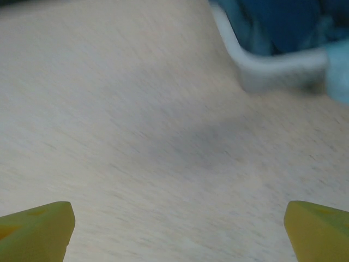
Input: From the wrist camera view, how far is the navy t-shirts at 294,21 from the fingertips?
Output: 23.8 cm
